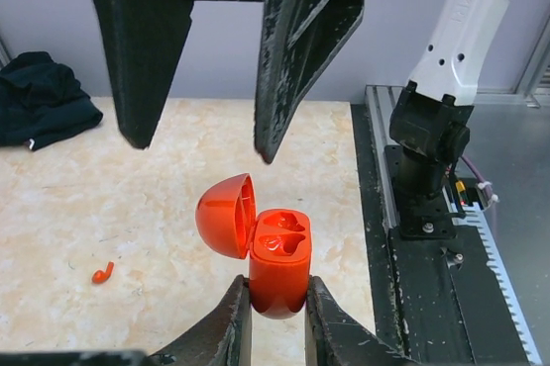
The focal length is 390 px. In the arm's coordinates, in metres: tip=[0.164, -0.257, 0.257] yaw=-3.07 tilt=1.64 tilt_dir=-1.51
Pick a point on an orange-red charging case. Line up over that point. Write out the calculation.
Orange-red charging case: pixel (278, 261)
Where the gripper would land: (281, 286)
Gap right in the picture ~ 0.002 m
Gap up in the picture ~ -0.013 m (measured in the arm's xy plane; from this camera angle, the point appears above the landing spot)
Picture right, in the arm's axes = (cos(yaw), sin(yaw)) = (cos(-3.07), sin(-3.07)) = (-0.997, -0.072)
Picture up, in the arm's axes = (-sin(yaw), cos(yaw)) = (0.072, -0.997)
Move = gap right * picture right + gap up * picture up = 0.002 * (-0.997, -0.072) + (-0.013) * (0.072, -0.997) = (-0.003, 0.013) m
Goal = tip + move = (0.164, -0.257) + (-0.003, 0.013) = (0.161, -0.244) m
Distance to move = sqrt((-0.003)**2 + 0.013**2) = 0.013 m
Lined up before moving (within 0.02 m)? 0.013 < 0.02, so yes
